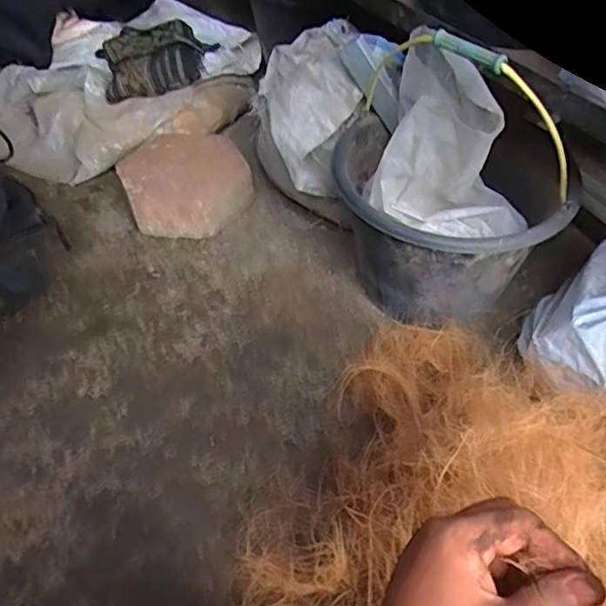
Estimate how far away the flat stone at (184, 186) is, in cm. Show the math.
Opposite edges: (116, 173), (252, 173)
Physical span: about 21.5 cm
Apparent span = 252 - 116 = 136 px
Focal length: about 570 px
Depth = focal length * physical span / apparent span = 570 * 21.5 / 136 = 90.1 cm
